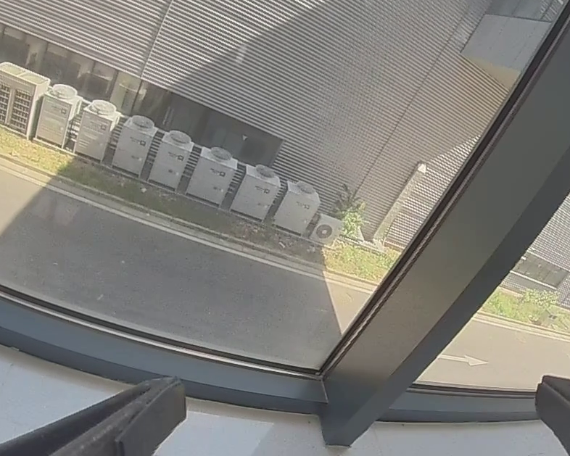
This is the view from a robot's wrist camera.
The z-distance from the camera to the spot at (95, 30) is 46.6 cm.
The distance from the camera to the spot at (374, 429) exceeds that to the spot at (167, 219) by 19.1 cm.
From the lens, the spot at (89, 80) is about 49.9 cm away.
